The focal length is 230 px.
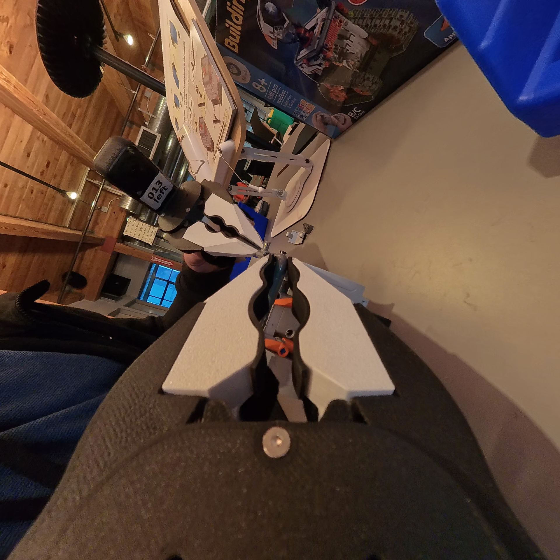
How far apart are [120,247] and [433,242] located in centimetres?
591.9

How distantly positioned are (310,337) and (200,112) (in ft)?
1.56

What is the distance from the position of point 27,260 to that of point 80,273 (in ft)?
4.34

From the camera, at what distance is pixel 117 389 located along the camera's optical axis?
0.207 ft

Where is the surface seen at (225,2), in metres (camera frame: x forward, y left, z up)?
(0.254, 0.059, 0.300)

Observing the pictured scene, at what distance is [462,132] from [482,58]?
0.11 metres

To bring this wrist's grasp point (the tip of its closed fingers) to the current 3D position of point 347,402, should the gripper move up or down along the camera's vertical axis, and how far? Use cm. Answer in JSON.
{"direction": "down", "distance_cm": 4.7}

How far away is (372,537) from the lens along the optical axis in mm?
38

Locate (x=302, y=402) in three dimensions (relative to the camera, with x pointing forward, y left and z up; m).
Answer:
(0.253, -0.024, -0.132)

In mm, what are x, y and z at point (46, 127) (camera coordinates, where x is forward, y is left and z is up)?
(2650, 2630, 1719)

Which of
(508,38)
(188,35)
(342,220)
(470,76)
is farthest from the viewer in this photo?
(188,35)

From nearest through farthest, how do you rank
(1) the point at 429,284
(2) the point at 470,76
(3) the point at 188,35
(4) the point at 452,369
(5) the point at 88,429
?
(5) the point at 88,429 → (4) the point at 452,369 → (1) the point at 429,284 → (2) the point at 470,76 → (3) the point at 188,35

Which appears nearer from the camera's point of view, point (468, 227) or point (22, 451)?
point (468, 227)

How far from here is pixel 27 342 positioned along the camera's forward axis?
0.950 ft

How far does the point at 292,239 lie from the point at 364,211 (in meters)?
0.18

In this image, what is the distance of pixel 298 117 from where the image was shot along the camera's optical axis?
40.7 cm

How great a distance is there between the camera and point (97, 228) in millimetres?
4811

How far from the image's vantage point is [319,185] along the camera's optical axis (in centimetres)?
43.0

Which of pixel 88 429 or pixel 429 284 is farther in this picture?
pixel 429 284

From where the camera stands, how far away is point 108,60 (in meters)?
1.00

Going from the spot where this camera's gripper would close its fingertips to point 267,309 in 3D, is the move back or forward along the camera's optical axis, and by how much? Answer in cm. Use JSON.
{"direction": "back", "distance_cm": 4.3}

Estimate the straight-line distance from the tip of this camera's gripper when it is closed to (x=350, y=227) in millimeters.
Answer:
164

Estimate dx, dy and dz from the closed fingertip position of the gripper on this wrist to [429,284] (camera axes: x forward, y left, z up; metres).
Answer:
(0.011, -0.104, -0.018)

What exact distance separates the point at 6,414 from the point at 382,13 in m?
0.51

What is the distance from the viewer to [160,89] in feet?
3.48

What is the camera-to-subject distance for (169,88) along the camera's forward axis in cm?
49.2
